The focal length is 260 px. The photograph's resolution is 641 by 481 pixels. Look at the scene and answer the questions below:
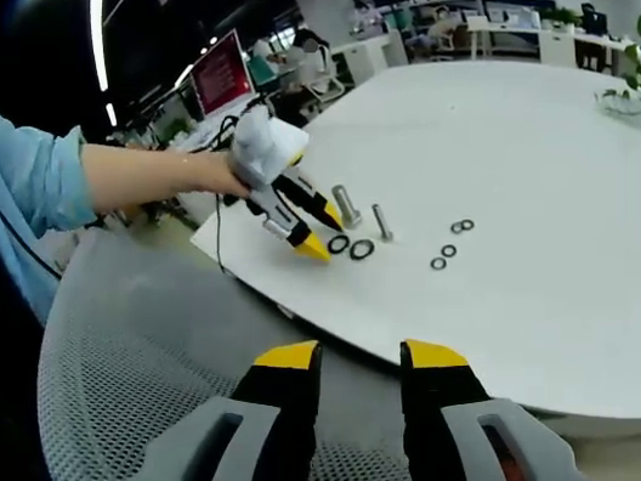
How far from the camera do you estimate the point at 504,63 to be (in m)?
0.65

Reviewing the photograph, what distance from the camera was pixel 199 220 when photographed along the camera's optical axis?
2.36 m

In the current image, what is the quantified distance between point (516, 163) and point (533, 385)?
34.4cm

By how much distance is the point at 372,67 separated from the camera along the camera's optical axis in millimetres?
2808

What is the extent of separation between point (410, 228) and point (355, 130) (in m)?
0.41

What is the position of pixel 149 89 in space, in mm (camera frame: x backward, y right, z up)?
(-3851, -3769, 3104)

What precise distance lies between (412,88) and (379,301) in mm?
777

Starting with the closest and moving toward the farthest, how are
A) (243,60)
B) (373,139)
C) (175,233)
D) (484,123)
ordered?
(484,123)
(373,139)
(243,60)
(175,233)

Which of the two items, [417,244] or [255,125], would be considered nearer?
[255,125]

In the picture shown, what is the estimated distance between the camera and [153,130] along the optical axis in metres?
4.01

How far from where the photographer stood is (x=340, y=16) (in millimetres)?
3698

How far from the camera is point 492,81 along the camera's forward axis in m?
0.56

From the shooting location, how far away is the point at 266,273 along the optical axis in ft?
1.33

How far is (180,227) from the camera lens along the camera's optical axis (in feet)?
9.73

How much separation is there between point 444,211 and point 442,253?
0.240ft

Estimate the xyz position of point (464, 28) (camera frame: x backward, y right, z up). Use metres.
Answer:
(-2.840, 2.449, 3.806)

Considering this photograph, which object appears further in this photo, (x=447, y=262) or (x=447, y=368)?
(x=447, y=262)
